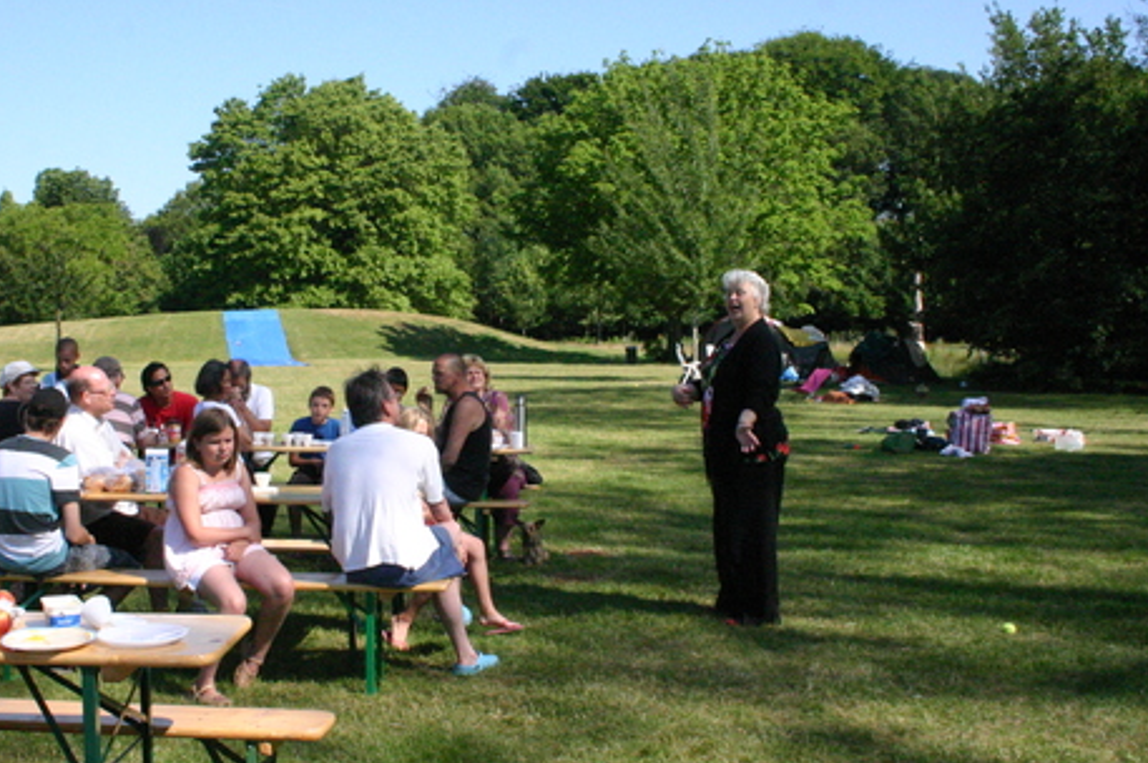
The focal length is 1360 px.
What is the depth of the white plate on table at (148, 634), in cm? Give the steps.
Endpoints: (97, 632), (189, 632)
Actual span ≈ 27.9 cm
Span in the image = 189 - 97 = 92 px
Distance = focal length · actual span / span in the image = 1360 · 27.9 / 92 = 412.4 cm
